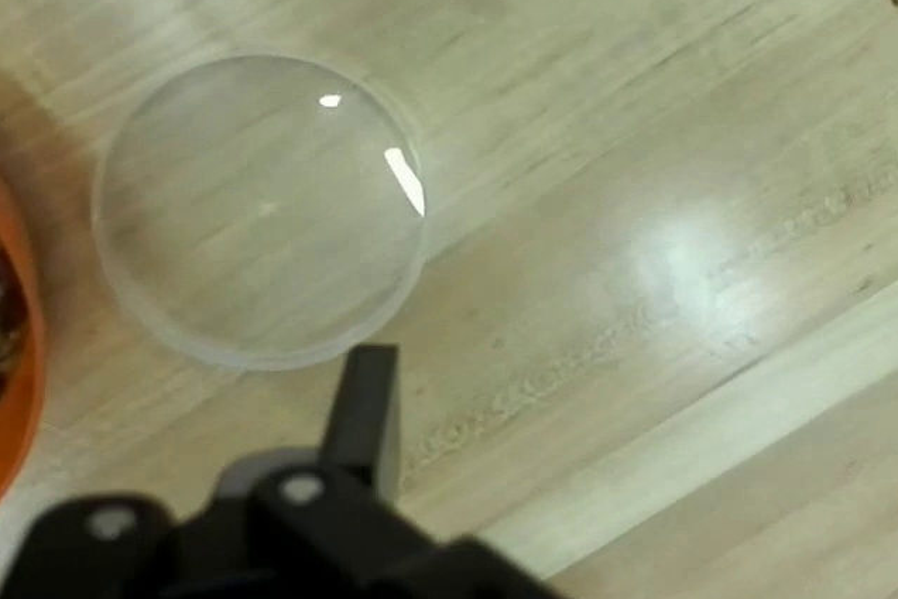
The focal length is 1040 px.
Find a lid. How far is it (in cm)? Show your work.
Location: (260, 201)
Edges: (93, 212), (424, 212)
Size in the image = 424 − 93 = 331 px
Real size ≈ 7.7 cm
Depth = focal length × real size / size in the image = 1040 × 7.7 / 331 = 24.2 cm
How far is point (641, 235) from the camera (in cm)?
26.6
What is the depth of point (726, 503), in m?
0.303
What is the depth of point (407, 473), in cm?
27.9
